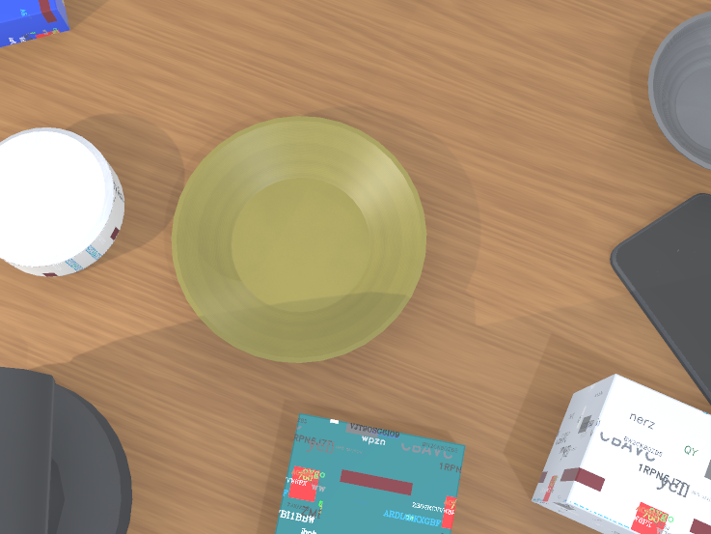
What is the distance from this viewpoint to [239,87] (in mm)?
612

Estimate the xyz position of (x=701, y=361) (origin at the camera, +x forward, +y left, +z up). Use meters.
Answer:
(0.563, -0.203, -0.055)

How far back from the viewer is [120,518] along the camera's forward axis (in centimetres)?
52.4

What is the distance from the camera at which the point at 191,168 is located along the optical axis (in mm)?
600

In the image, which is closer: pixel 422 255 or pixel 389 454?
pixel 389 454

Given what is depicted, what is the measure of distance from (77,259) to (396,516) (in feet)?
0.770

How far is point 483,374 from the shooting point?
1.869 feet

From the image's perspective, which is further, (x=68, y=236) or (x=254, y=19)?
(x=254, y=19)

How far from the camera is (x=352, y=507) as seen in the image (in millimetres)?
519

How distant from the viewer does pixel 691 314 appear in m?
0.569

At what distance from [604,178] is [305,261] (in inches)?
7.58

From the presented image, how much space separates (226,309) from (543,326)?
189 millimetres

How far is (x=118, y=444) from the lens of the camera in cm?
54.9

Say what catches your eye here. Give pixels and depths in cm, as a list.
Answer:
- plate [298, 239]: 58.5 cm
- can [46, 202]: 55.8 cm

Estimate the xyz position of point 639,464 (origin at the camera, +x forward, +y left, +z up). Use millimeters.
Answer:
(462, -136, -95)

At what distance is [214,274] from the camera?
0.573m

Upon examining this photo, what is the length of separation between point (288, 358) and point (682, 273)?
240 mm

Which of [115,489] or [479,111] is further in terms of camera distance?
[479,111]
